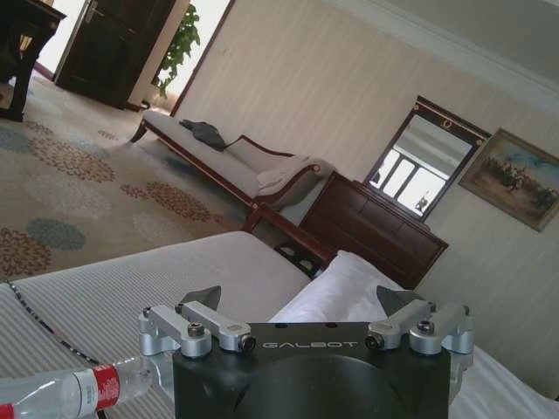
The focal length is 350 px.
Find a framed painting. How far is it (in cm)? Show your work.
Pixel: (513, 174)
Endpoints: (501, 208), (537, 148)
Span in pixels = √((537 − 501)² + (208 − 148)²) = 70 px
Real span ≈ 60.1 cm
Distance = focal length × real span ÷ span in pixels = 350 × 60.1 ÷ 70 = 300.5 cm
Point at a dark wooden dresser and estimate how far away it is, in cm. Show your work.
Pixel: (350, 218)
Endpoints: (317, 198), (428, 269)
Span in pixels = √((428 − 317)² + (269 − 198)²) = 132 px
Real span ≈ 113.4 cm
Distance = focal length × real span ÷ span in pixels = 350 × 113.4 ÷ 132 = 300.7 cm
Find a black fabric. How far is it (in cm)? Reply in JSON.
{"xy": [204, 133], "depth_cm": 349.9}
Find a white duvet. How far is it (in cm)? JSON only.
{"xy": [341, 296], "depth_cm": 109.0}
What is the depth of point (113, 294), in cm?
78.0
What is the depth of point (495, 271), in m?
3.172
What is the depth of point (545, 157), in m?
3.017
